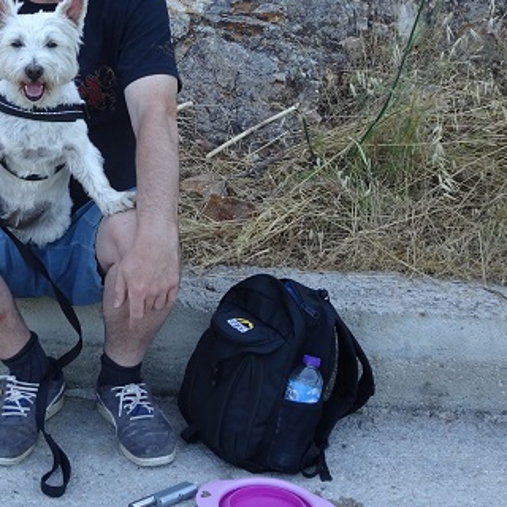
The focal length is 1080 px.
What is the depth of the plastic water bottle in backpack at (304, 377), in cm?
326.0
